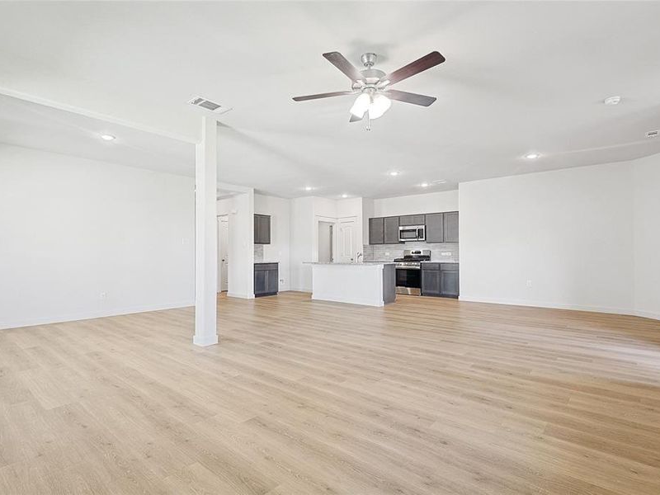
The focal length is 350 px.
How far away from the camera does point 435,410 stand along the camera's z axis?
2.51m

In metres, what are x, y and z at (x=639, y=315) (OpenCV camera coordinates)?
(5.32, 1.17, 6.27)

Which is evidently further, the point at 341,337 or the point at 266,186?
the point at 266,186

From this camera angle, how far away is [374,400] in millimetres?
2672

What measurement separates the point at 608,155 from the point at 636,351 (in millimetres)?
3511

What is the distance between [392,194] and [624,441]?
8304 mm

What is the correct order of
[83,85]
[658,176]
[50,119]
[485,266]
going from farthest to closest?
[485,266], [658,176], [50,119], [83,85]

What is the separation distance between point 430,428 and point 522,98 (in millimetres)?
3419

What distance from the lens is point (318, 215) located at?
1013 cm

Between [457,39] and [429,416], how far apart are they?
2.75m

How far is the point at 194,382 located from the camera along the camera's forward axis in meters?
3.00

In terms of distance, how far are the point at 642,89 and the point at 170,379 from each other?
5335mm

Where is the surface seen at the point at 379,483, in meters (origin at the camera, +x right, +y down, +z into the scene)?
(0.23, 1.14, 1.70)

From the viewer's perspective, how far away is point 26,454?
190cm

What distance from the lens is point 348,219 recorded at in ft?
35.3

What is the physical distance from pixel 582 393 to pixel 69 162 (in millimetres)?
7417

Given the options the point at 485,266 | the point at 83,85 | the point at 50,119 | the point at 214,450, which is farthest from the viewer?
the point at 485,266

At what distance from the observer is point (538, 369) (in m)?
3.43

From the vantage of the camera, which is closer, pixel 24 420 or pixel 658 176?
pixel 24 420

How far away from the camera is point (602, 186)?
21.9 feet

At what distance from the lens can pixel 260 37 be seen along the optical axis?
261 centimetres

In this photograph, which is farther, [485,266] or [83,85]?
[485,266]

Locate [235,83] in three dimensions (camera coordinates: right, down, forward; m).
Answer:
(-0.91, -1.57, 3.34)
